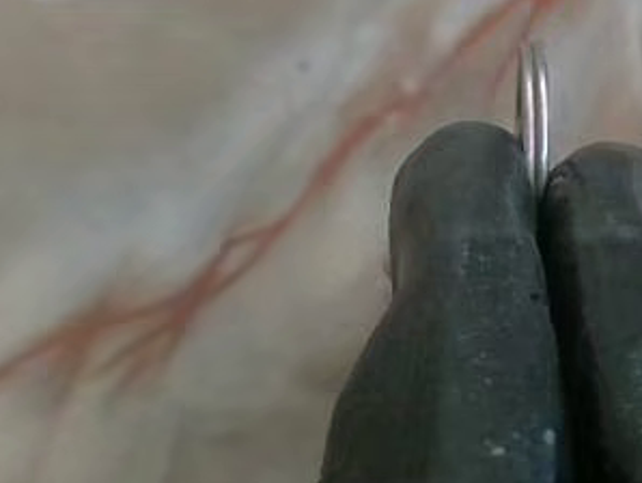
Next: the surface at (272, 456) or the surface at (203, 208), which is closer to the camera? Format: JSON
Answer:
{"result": "surface at (203, 208)"}
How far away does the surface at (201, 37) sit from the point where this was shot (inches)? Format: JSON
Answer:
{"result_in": 6}
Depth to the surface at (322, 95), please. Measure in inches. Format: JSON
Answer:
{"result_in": 7}
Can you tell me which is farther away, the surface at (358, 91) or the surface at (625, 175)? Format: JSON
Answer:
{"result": "surface at (358, 91)"}
